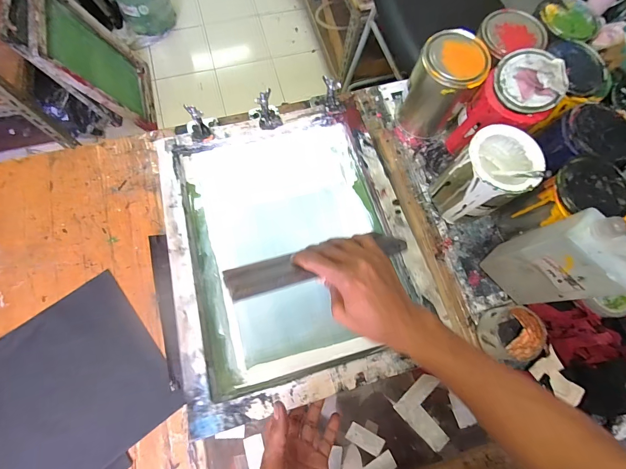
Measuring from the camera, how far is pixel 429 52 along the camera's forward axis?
1.629 ft

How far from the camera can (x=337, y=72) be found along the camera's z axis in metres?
1.36

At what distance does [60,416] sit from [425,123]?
0.75 m

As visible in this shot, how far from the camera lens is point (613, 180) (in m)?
0.44

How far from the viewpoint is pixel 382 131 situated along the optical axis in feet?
2.03

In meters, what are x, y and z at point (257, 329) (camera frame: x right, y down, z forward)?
(-0.081, 0.139, 0.461)

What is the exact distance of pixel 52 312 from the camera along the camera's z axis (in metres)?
0.48

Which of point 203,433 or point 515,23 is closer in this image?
point 203,433

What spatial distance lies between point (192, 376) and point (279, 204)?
0.30m

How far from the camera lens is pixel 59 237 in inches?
20.75

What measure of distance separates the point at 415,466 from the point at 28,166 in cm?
80.8

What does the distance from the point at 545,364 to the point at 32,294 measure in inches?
32.36

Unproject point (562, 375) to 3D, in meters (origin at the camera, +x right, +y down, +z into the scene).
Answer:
(0.390, 0.221, 0.491)

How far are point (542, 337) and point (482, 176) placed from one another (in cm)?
27.2

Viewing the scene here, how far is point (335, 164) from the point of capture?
0.58 m

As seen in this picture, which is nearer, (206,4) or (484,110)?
(484,110)

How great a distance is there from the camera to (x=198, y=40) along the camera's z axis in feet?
5.27

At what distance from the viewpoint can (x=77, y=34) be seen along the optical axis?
118.3 centimetres

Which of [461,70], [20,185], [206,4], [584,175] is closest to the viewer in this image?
[584,175]

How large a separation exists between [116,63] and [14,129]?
0.53 metres

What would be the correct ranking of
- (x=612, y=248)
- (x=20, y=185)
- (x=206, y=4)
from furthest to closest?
(x=206, y=4)
(x=20, y=185)
(x=612, y=248)

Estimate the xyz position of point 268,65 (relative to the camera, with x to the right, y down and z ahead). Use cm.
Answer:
(-21.7, -82.4, 153.5)
